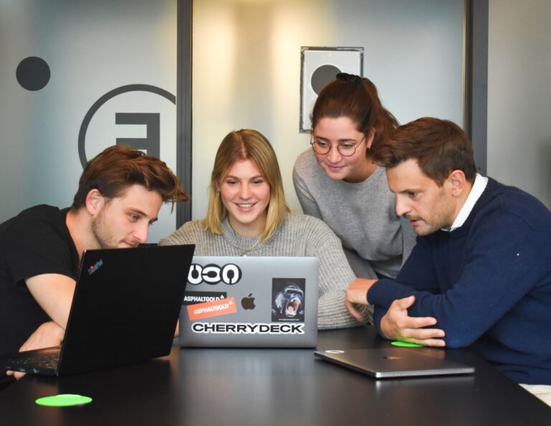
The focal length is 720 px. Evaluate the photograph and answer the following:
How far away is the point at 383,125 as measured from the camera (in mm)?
2430

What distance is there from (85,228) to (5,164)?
1708 millimetres

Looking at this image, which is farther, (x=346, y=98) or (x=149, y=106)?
(x=149, y=106)

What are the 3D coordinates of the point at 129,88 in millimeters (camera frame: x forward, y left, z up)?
(3480, 706, 602)

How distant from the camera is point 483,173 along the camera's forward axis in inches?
138

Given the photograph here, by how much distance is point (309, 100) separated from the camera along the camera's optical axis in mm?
3533

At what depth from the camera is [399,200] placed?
183 centimetres

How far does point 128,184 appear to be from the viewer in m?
1.96

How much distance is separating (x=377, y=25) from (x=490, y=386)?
8.61 feet

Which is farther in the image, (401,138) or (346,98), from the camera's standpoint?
(346,98)

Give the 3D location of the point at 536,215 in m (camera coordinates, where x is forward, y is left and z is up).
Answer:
(1.62, -0.59, -0.01)

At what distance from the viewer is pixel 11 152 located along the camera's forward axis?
11.3ft

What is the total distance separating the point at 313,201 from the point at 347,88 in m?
0.45

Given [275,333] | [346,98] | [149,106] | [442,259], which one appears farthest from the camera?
[149,106]

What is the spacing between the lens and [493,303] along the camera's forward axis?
1.55 metres

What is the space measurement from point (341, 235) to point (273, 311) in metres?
1.05

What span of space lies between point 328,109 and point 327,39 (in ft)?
4.22

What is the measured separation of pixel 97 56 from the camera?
3490mm

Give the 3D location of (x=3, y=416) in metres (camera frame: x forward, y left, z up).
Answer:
(1.02, 0.39, -0.29)

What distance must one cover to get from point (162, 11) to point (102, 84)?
46cm

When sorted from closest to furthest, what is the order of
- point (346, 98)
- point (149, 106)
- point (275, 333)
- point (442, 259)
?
point (275, 333) < point (442, 259) < point (346, 98) < point (149, 106)

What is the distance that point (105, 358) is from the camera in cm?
134

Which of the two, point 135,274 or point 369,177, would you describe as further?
point 369,177
